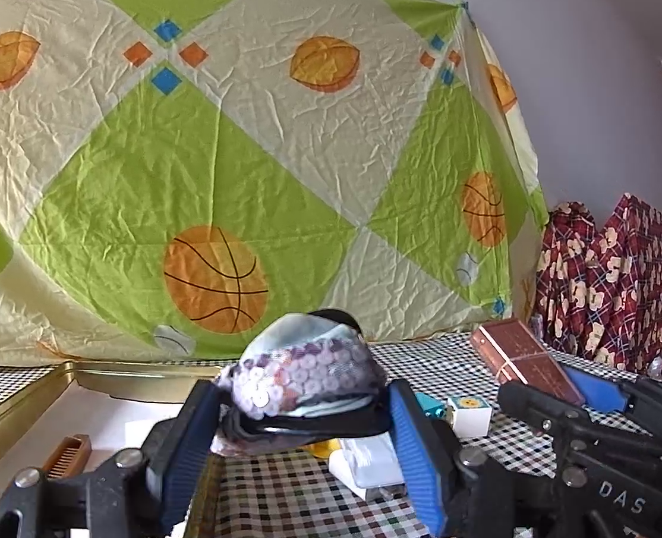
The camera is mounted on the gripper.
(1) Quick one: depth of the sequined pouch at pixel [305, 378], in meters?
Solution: 0.103
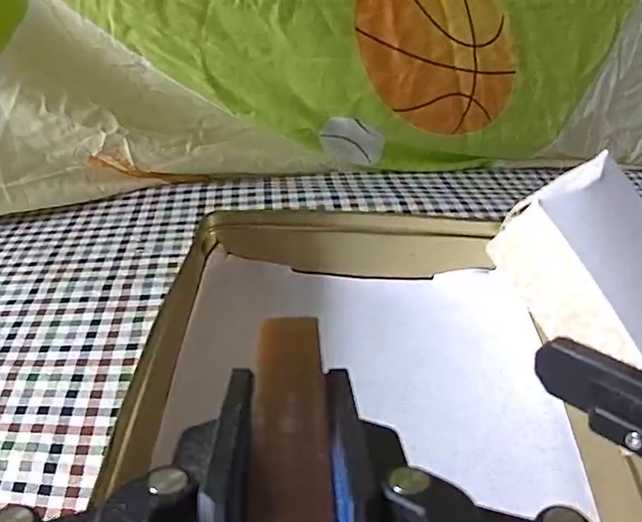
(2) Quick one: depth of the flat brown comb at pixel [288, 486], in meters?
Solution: 0.083
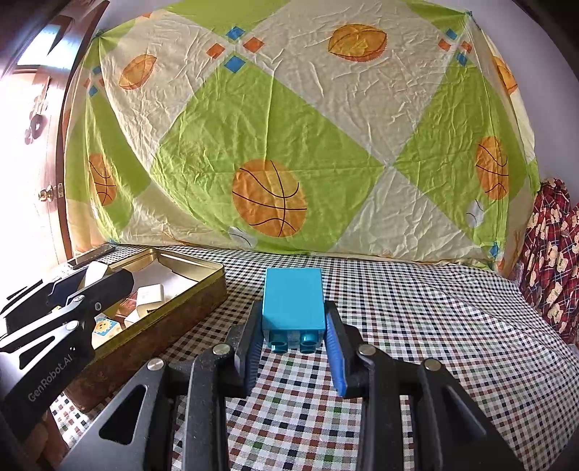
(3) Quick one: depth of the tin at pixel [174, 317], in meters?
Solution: 0.222
